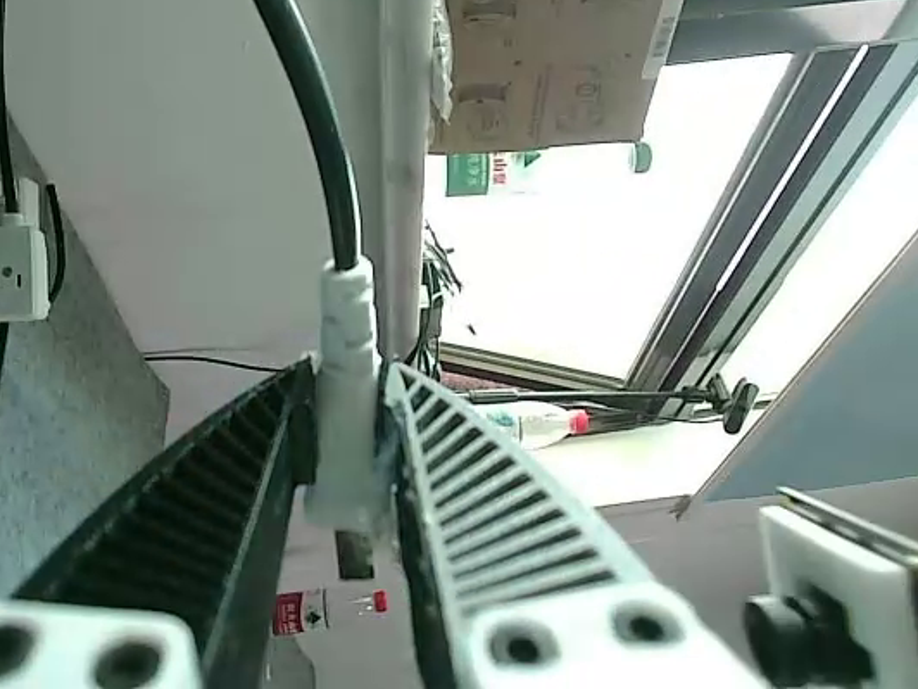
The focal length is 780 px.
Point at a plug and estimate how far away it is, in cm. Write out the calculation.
Position in the image: (14, 247)
Edge pixels: (11, 214), (15, 321)
Span in pixels = √((15 − 11)² + (321 − 214)²) = 107 px
True span ≈ 5.8 cm
Depth = focal length × true span ÷ span in pixels = 780 × 5.8 ÷ 107 = 42.3 cm
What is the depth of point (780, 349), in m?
1.009
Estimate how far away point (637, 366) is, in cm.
109.8
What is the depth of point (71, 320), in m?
0.570
